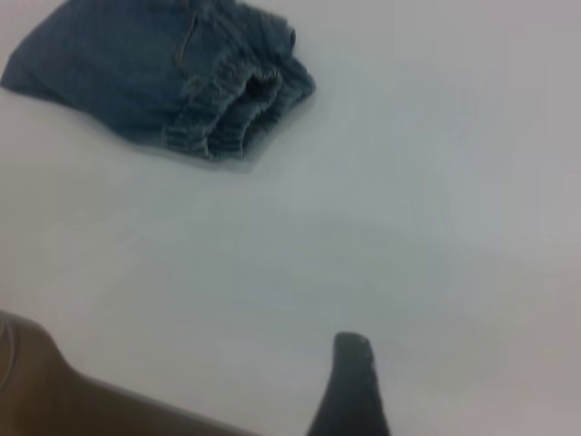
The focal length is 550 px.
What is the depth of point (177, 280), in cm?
45.2
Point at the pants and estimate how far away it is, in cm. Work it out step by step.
Position in the image: (153, 73)
Endpoints: (28, 34), (302, 99)
Size in the image = √((302 - 28)² + (99 - 34)²) = 282 px
Real size ≈ 28.8 cm
Distance from the camera = focal length · real size / size in the image = 550 · 28.8 / 282 = 56.2 cm
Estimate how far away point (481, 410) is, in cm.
39.9
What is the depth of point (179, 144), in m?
0.504
